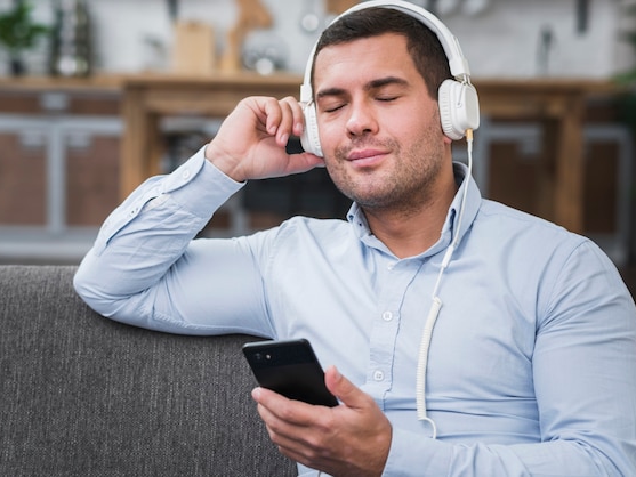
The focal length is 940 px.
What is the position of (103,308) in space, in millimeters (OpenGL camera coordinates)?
(-303, -99, -1328)

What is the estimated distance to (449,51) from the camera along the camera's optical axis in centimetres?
130

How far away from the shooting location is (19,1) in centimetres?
603

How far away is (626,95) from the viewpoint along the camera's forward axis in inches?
222

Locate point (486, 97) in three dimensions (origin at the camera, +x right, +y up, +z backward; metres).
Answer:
(0.73, 0.61, -4.06)

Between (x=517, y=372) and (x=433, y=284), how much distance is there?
16cm

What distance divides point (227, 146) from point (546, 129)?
325cm

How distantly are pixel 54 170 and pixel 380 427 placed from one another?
501cm

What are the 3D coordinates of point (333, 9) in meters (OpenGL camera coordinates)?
(0.10, 1.44, -5.93)

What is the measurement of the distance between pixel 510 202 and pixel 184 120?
203cm

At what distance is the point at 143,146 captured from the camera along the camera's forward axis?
13.0ft

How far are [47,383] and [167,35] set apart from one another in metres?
5.13

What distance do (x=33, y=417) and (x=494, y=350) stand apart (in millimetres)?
631

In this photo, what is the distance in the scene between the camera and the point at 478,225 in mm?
1258

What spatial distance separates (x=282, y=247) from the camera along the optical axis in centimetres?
138

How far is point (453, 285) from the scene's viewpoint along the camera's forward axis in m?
1.21

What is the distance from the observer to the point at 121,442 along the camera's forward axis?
1.29 meters

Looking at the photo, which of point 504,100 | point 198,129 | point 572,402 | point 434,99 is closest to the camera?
point 572,402

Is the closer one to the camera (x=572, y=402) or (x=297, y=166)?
(x=572, y=402)

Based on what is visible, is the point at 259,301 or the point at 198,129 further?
the point at 198,129

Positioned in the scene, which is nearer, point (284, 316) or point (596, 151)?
point (284, 316)

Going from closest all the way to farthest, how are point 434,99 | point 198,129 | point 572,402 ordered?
1. point 572,402
2. point 434,99
3. point 198,129

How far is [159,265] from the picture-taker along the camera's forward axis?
1.35 m
